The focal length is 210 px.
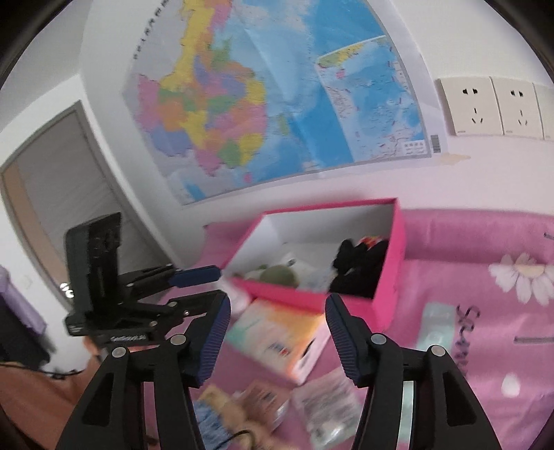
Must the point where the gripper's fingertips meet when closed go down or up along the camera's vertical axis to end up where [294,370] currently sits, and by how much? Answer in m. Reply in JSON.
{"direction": "down", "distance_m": 0.111}

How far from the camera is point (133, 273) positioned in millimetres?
218

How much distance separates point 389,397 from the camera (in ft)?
0.14

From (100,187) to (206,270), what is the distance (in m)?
1.52

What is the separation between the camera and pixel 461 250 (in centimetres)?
26.1

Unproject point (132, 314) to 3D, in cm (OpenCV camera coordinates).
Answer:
(-12.6, 6.1, 14.5)

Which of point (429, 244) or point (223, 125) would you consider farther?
point (223, 125)

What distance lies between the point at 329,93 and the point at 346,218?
21.5 centimetres

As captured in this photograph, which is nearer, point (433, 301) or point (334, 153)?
point (433, 301)

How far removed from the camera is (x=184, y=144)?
1.849 feet

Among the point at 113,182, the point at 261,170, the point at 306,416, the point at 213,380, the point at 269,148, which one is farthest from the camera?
the point at 113,182

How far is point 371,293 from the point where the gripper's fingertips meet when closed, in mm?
155

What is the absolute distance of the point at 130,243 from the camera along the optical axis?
1.27 metres

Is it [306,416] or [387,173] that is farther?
[387,173]

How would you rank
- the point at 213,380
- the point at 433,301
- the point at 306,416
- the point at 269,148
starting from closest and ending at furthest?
the point at 306,416 < the point at 433,301 < the point at 213,380 < the point at 269,148

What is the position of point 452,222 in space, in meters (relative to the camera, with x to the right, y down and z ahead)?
(0.281, -0.035, 0.260)

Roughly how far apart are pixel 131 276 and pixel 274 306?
0.655ft

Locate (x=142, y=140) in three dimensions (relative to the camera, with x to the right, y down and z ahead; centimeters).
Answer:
(-59.0, -44.6, 70.7)

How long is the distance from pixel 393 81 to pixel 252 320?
0.40 metres

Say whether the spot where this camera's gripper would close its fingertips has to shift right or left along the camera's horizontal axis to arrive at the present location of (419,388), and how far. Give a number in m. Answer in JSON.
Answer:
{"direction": "right", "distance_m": 0.051}

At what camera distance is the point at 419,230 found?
0.992 ft

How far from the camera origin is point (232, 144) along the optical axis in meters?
0.46

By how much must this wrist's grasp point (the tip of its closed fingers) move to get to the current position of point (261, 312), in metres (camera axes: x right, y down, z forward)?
(-0.025, 0.064, 0.169)

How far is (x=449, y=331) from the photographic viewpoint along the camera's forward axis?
17.9cm

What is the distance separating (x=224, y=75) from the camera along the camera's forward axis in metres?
0.33

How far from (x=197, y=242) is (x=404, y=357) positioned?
3.564 feet

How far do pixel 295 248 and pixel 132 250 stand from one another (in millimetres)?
1350
